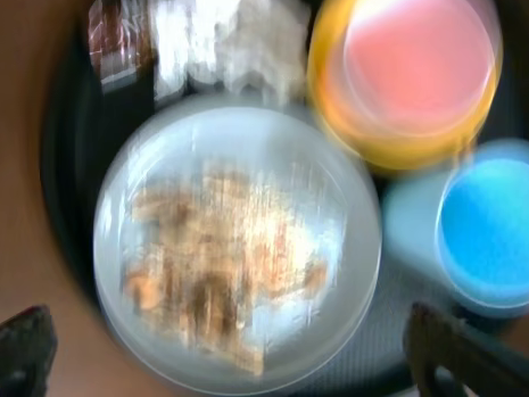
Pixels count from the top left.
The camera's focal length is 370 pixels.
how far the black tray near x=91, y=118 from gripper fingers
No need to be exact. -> around 8 inches
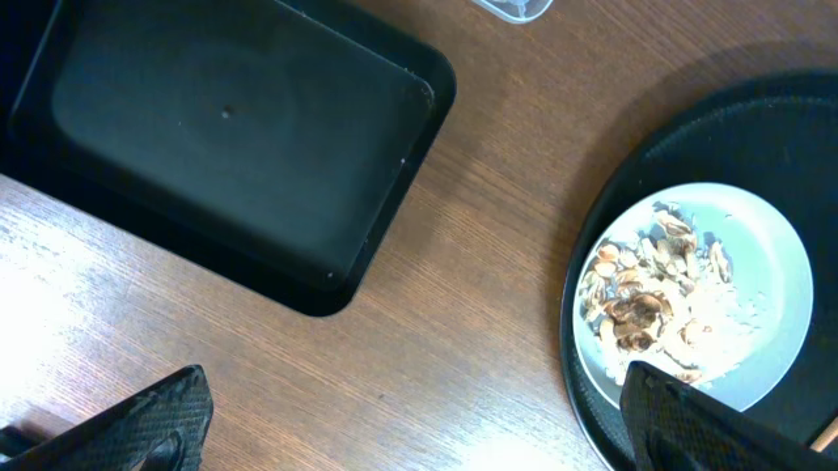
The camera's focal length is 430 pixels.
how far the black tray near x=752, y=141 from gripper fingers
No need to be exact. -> around 14 inches
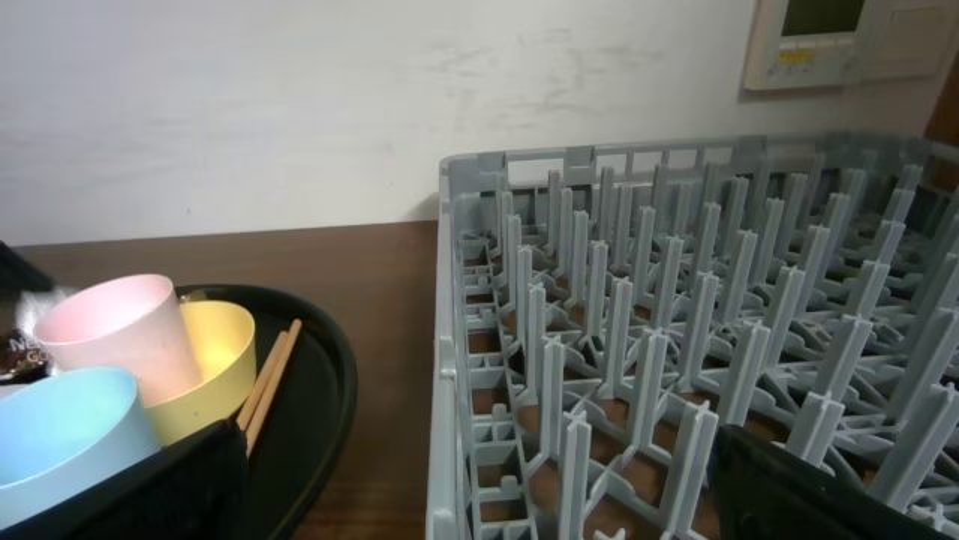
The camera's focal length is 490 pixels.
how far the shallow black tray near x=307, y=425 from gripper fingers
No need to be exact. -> around 10 inches
